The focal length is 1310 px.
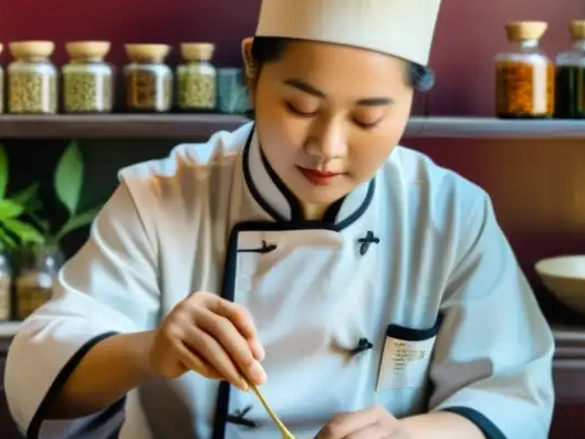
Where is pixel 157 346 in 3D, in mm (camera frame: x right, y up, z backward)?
(-178, -168, -1714)

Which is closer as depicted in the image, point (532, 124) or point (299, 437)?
point (299, 437)

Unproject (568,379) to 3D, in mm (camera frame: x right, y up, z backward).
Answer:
(632, -368, -3032)

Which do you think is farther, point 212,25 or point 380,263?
point 212,25

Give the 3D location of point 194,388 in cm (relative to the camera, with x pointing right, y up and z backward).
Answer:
(-16, -28, -216)

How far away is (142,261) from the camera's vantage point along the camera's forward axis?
218 cm

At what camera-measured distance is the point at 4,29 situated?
10.9ft

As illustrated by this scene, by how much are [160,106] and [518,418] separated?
4.75 feet

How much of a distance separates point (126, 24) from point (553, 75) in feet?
3.50

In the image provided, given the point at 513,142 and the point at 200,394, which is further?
the point at 513,142

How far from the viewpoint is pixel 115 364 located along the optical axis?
187 cm

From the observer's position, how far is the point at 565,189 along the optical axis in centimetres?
347

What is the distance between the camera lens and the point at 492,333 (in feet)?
6.91

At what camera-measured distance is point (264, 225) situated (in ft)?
7.03

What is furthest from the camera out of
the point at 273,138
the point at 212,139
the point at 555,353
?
the point at 555,353

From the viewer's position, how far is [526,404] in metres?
1.97

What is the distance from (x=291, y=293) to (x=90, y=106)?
1112mm

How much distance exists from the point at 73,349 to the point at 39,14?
1.63m

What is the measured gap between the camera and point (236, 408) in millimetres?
2117

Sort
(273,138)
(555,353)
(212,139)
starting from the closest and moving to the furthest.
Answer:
(273,138) → (212,139) → (555,353)

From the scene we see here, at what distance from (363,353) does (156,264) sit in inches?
14.9

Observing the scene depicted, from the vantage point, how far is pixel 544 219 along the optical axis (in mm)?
3473

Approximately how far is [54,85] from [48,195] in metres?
0.38
